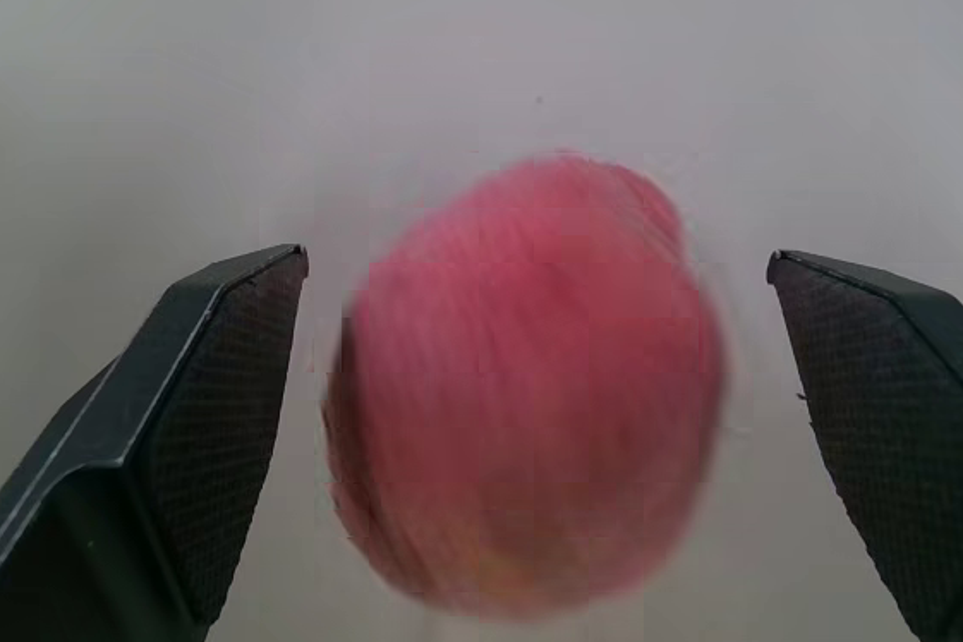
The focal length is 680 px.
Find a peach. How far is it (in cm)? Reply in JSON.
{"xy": [532, 381], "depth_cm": 7.6}
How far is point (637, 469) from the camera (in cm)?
8.0
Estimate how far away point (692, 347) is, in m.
0.088
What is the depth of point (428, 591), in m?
0.079
